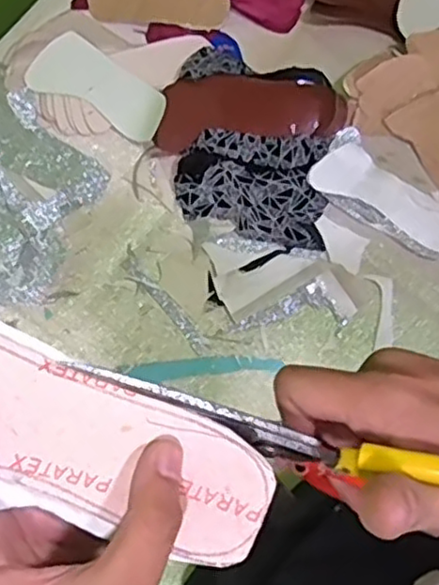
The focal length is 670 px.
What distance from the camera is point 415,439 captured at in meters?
0.257

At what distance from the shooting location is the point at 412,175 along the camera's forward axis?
0.755 m

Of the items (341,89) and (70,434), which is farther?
(341,89)

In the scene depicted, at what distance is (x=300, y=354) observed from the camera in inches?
27.20

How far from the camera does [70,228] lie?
0.696m

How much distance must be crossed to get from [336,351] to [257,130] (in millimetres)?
249

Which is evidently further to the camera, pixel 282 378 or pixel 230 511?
pixel 282 378

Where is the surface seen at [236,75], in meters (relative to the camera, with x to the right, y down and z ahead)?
(0.017, -0.231, 0.720)

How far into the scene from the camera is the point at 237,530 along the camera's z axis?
9.74 inches

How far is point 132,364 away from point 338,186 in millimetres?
286

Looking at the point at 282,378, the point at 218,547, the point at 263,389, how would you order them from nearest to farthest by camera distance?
the point at 218,547
the point at 282,378
the point at 263,389

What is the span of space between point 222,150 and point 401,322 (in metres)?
0.259

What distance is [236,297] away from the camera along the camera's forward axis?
2.281 feet

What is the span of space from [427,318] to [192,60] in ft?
1.224

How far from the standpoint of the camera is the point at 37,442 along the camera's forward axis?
0.247 meters

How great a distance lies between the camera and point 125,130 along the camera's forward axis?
717mm

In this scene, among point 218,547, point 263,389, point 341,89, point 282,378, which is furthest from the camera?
point 341,89

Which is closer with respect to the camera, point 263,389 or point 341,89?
point 263,389

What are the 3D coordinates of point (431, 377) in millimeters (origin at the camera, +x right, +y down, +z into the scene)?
(85, 34, 274)

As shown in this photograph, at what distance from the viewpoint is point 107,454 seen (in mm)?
251

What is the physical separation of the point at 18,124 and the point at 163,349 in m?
0.289

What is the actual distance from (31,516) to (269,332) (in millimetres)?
445

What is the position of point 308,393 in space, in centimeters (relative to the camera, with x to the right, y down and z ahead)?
(3.6, 4.1, 27.5)
